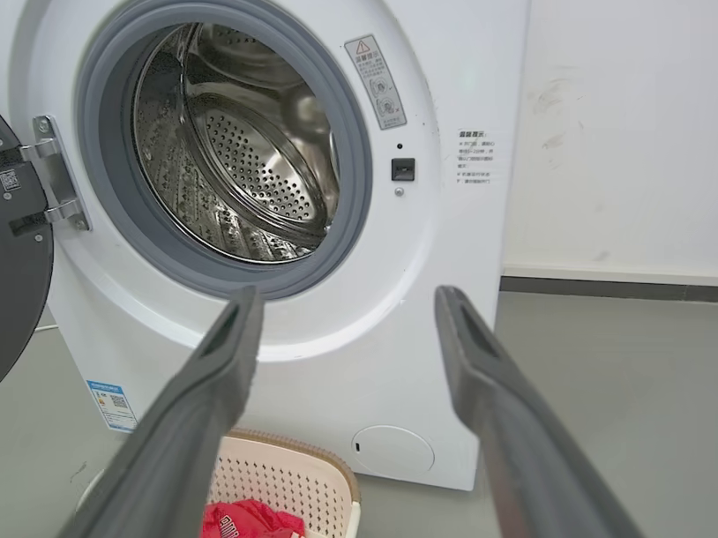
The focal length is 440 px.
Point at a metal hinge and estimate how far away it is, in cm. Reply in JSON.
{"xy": [44, 153], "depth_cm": 50.1}
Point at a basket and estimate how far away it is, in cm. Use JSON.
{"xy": [279, 471], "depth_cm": 58.7}
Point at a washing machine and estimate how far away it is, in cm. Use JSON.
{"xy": [115, 138], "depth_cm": 52.5}
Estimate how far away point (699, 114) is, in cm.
81.5
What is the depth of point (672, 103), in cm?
81.8
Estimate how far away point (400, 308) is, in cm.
47.9
